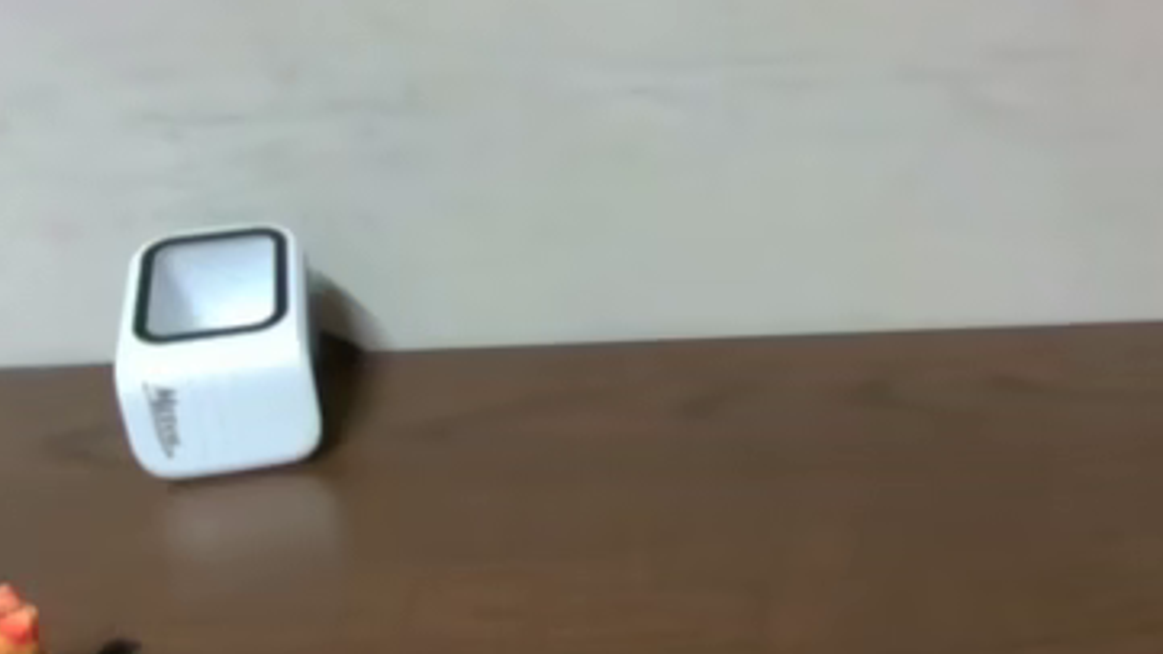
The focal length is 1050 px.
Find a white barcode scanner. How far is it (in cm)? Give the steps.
Pixel: (217, 320)
Edges: (116, 364), (314, 340)
Span in the image = sqrt((314 - 116)**2 + (364 - 340)**2) = 199 px
Physical span ~ 8.7 cm
Distance from the camera = focal length * physical span / span in the image = 1050 * 8.7 / 199 = 45.9 cm
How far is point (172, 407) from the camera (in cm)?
47.3
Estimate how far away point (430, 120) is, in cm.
54.4
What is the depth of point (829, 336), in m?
0.591
